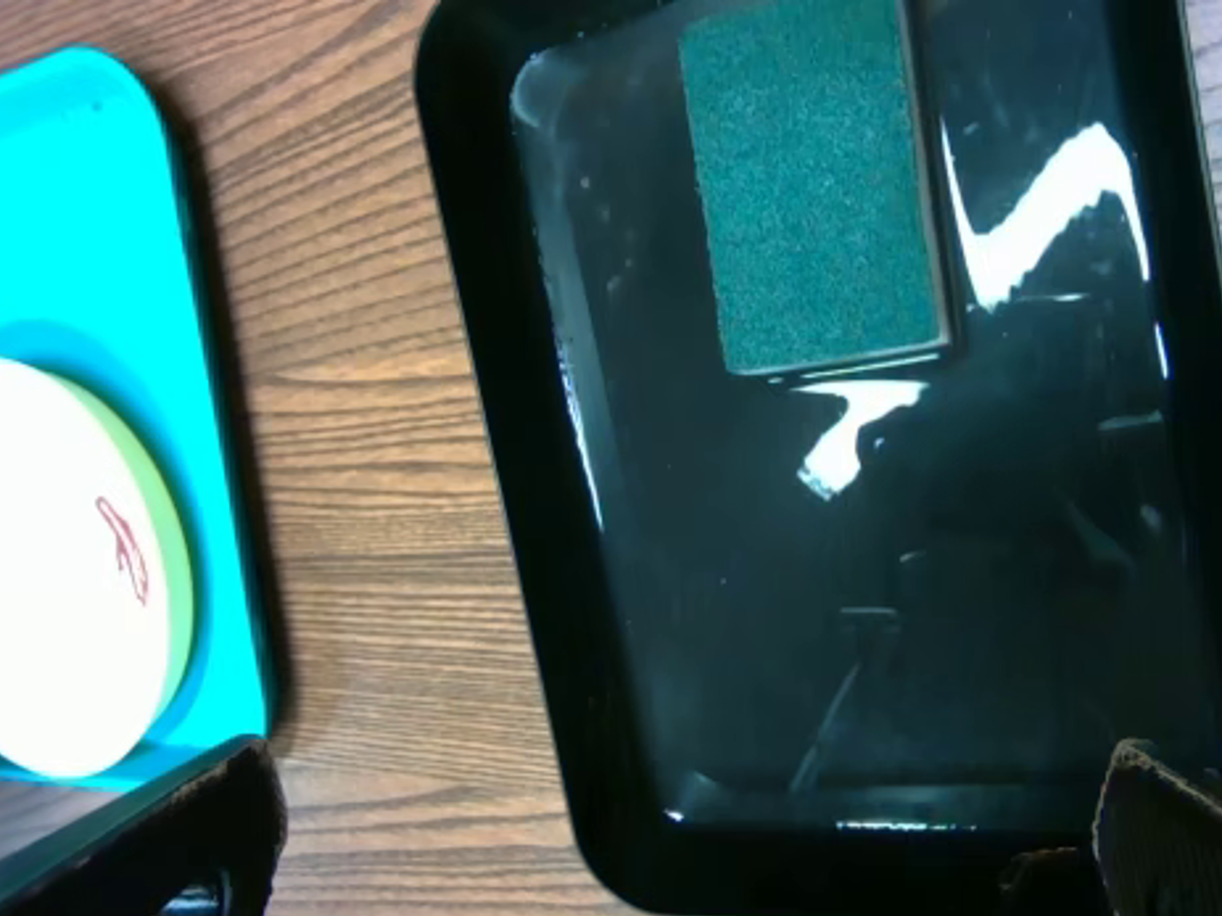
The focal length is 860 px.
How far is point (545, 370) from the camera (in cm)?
27.3
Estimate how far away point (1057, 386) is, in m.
0.226
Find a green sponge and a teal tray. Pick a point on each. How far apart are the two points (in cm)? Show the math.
Green sponge: pixel (795, 75), depth ≈ 21.0 cm
Teal tray: pixel (27, 167), depth ≈ 36.3 cm
Gap in the image plane ≈ 31.1 cm
Depth gap = 36.3 - 21.0 = 15.3 cm
Straight-line distance = √(gap in the image plane² + depth gap²) = √(31.1² + 15.3²) = 34.7 cm
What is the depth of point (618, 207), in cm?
26.5
